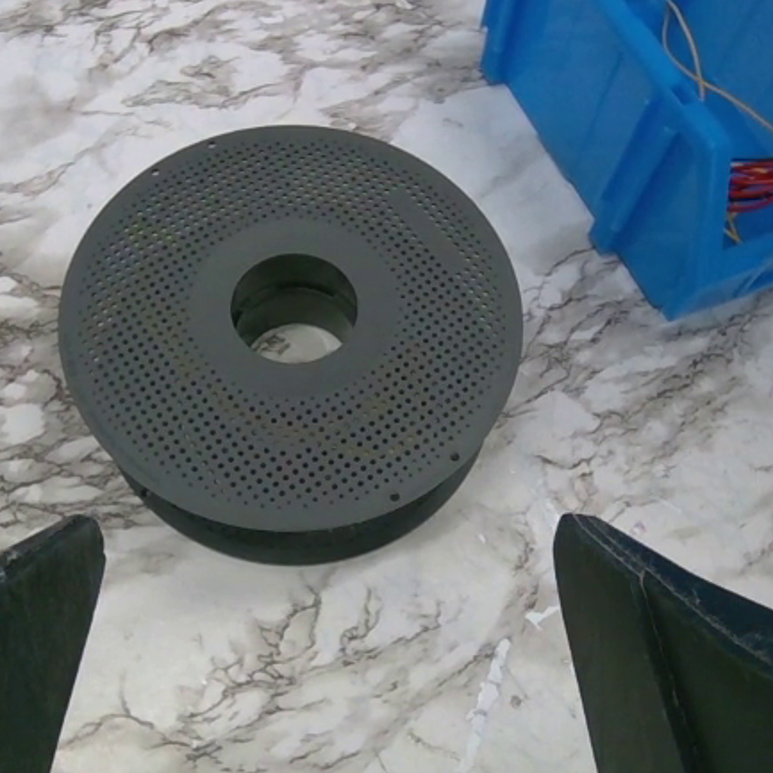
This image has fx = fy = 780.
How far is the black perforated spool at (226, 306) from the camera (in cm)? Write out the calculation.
True size ≈ 19.5 cm
Edge pixels: (88, 232), (481, 442)
Size in the image = √((481 − 88)² + (442 − 232)²) = 446 px
Distance = focal length × true size / size in the image = 780 × 19.5 / 446 = 34.1 cm
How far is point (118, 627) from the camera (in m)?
0.343
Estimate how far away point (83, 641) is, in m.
0.134
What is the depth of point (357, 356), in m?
0.326
